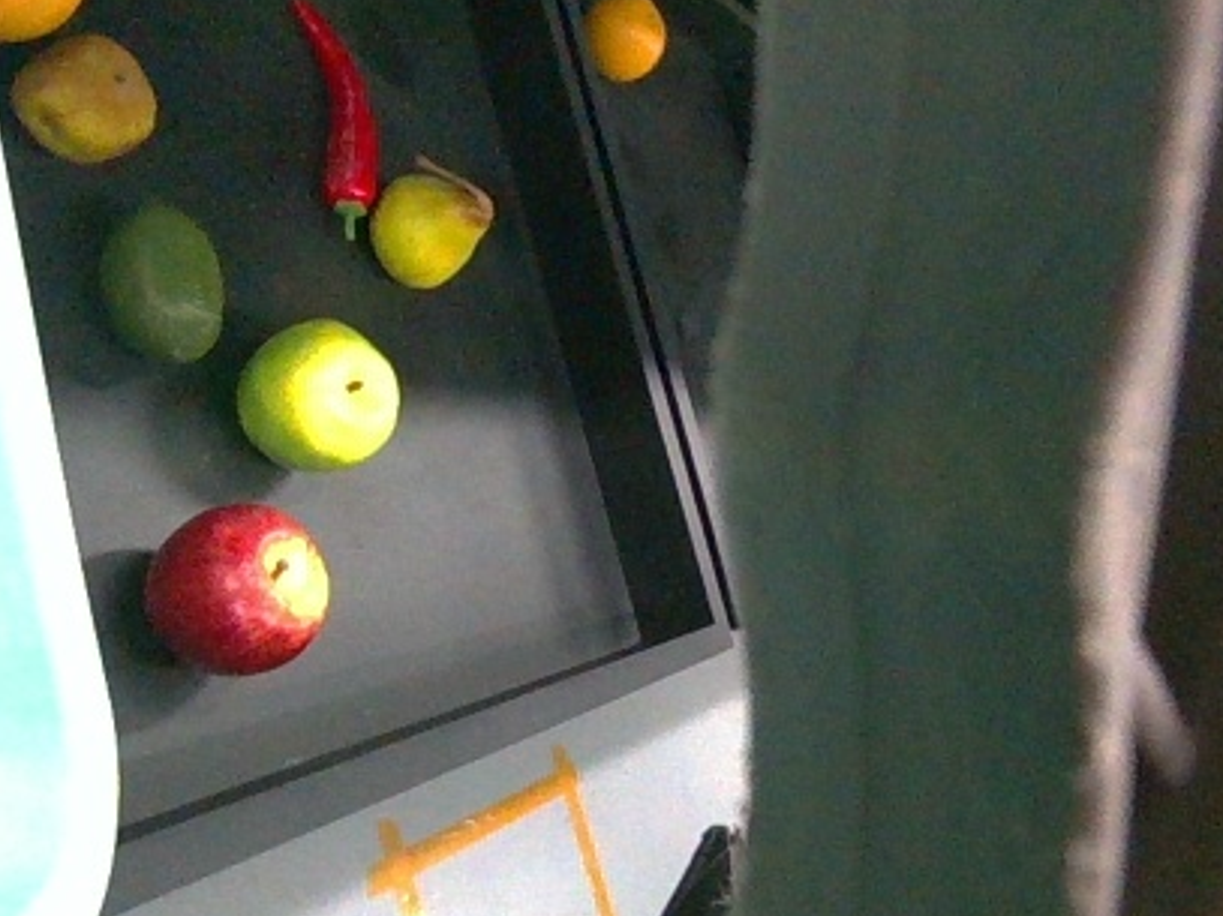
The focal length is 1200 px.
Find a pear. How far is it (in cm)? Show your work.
Position in the image: (431, 217)
Endpoints: (395, 276), (455, 176)
Span in pixels = √((455 - 395)² + (276 - 176)²) = 117 px
Physical span ≈ 7.6 cm
Distance from the camera = focal length · physical span / span in pixels = 1200 · 7.6 / 117 = 77.9 cm
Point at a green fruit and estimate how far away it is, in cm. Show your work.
Position in the image: (163, 286)
Endpoints: (162, 205), (162, 358)
Span in pixels = 358 - 205 = 153 px
Physical span ≈ 7.2 cm
Distance from the camera = focal length · physical span / span in pixels = 1200 · 7.2 / 153 = 56.5 cm
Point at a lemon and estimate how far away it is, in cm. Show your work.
Position in the image: (82, 91)
Endpoints: (33, 136), (138, 66)
Span in pixels = √((138 - 33)² + (136 - 66)²) = 126 px
Physical span ≈ 6.0 cm
Distance from the camera = focal length · physical span / span in pixels = 1200 · 6.0 / 126 = 57.1 cm
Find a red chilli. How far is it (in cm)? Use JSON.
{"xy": [350, 181], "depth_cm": 74.4}
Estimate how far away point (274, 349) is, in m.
0.629
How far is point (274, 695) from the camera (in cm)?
62.8
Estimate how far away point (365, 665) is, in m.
0.693
